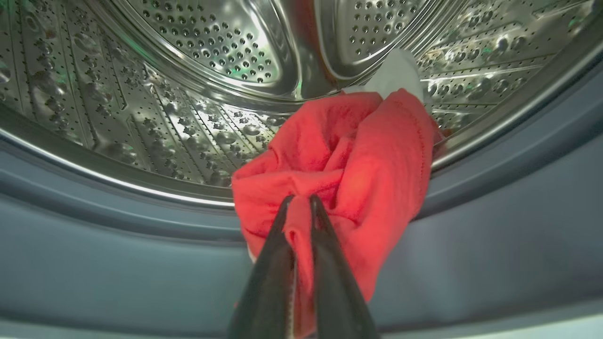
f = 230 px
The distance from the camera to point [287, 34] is 325 mm.
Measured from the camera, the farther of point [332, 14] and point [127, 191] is point [332, 14].
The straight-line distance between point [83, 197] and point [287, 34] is 310 mm.
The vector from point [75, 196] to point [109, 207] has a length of 28 mm.
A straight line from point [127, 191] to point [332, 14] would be 326 mm long.
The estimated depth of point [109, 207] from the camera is 148 mm.
